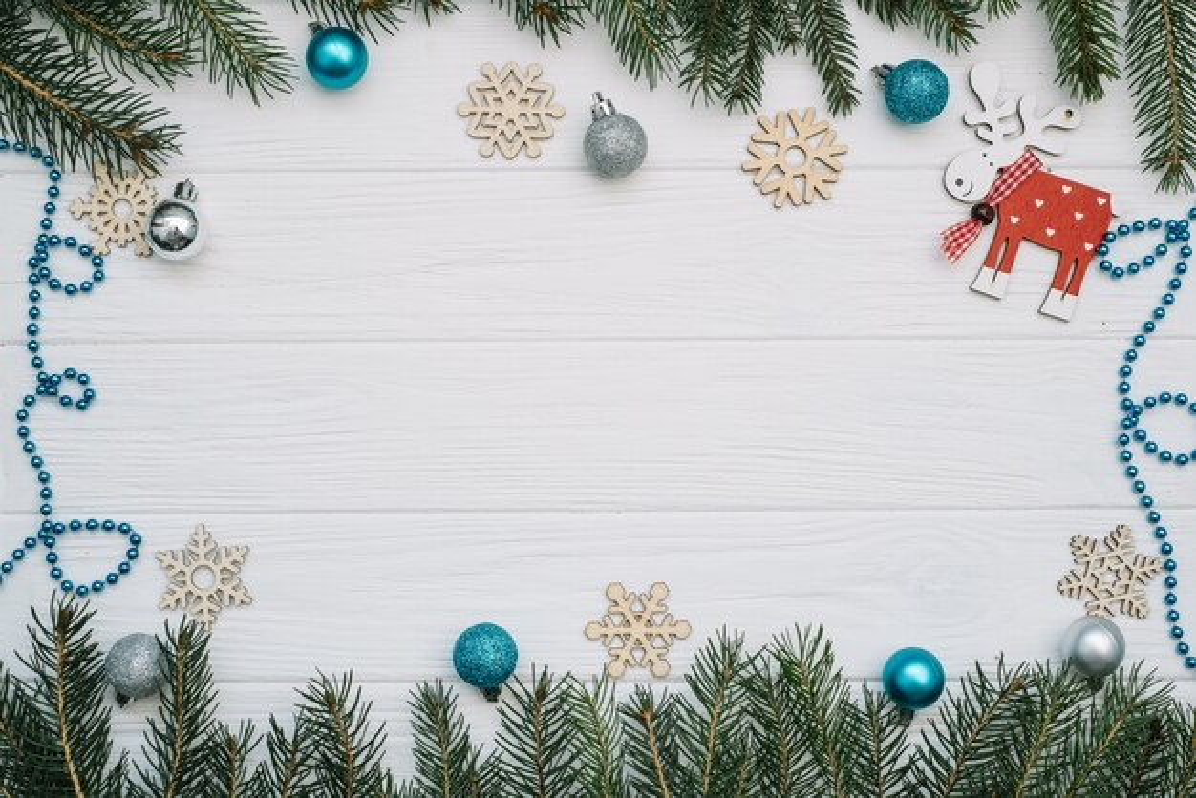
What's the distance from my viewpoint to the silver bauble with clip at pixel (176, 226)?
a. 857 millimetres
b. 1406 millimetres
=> a
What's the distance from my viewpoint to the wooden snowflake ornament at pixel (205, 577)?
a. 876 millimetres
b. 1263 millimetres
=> a
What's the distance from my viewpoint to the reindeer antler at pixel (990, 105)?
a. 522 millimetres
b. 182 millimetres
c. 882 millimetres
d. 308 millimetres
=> c
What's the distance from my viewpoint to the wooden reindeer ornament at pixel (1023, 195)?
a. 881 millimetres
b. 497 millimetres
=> a
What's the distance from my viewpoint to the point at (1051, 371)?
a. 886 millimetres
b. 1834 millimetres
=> a
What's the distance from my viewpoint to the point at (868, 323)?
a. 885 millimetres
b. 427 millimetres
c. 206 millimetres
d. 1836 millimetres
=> a
